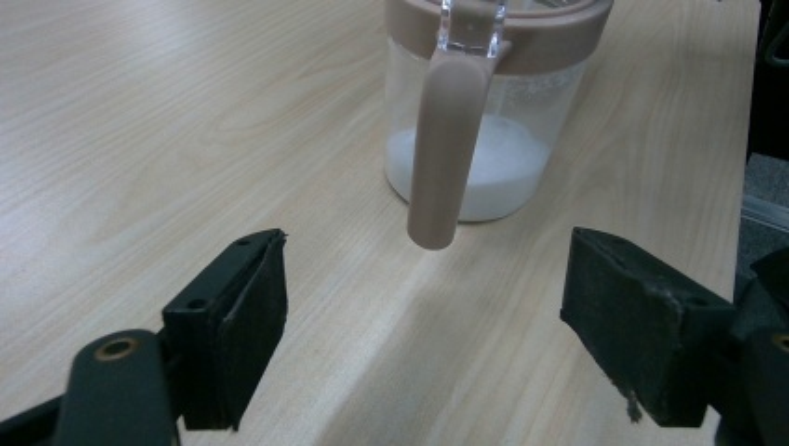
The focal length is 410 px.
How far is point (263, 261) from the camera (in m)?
0.085
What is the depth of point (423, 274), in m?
0.173
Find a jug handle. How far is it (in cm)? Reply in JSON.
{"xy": [458, 71], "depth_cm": 11.0}
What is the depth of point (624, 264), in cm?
7.8
